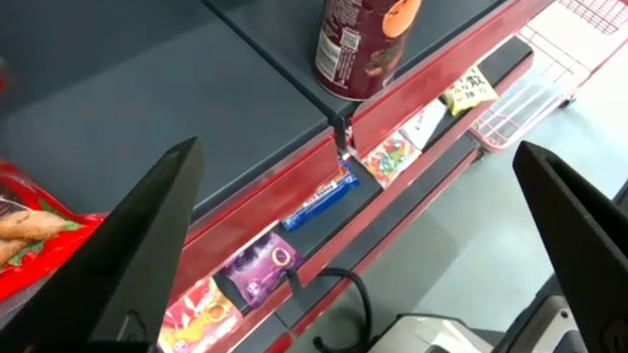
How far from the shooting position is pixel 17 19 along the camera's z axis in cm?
31.5

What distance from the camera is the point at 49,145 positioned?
26.4cm

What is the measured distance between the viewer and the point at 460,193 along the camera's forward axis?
140.3 cm

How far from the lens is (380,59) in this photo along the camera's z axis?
282 mm

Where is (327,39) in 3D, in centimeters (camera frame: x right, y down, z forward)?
(0.9, -9.5, 28.2)

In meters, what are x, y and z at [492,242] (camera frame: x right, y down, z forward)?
(0.600, 0.225, 1.341)

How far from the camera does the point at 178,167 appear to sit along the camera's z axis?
108 mm

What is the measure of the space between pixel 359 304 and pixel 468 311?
35.3cm

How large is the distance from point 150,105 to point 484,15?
319 mm

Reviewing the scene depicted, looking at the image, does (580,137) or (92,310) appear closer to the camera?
(92,310)

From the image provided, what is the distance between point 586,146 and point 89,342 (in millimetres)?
1902

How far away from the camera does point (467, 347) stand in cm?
95.3

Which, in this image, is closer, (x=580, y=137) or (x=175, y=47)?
(x=175, y=47)

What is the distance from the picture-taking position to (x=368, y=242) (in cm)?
113.3

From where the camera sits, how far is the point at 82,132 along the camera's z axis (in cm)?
27.2

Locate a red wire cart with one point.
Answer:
[553,67]

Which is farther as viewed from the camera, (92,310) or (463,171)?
(463,171)

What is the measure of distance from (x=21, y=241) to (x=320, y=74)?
213 millimetres
